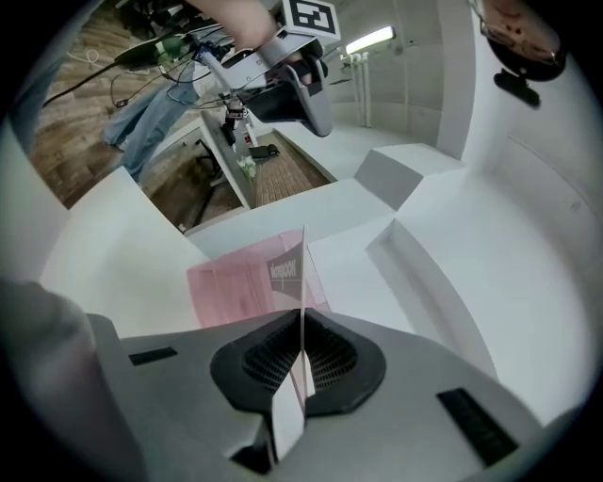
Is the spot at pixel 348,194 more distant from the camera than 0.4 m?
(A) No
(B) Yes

B

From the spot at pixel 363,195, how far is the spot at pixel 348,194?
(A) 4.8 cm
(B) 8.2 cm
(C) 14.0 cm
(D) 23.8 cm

B

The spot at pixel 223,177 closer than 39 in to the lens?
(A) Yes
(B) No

B

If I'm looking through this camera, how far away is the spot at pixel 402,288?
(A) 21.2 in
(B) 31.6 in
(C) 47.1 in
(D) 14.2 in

A

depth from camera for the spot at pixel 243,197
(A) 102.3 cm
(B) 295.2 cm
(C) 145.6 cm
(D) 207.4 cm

A

